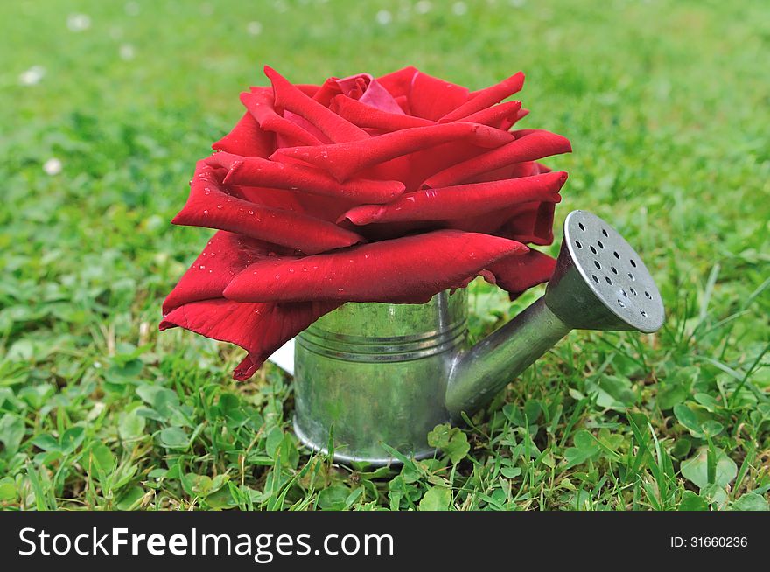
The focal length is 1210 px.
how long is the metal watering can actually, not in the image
About 11.3 cm, I think.
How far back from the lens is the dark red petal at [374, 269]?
Estimated at 31.4 cm.
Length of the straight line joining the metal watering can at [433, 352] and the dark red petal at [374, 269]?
Just about 5.5 cm.
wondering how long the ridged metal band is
Maybe 4.9 cm.
